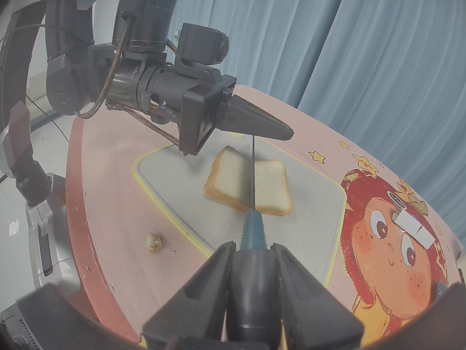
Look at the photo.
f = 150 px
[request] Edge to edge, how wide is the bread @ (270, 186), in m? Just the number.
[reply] 0.038
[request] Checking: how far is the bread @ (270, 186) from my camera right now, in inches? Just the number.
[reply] 6.4
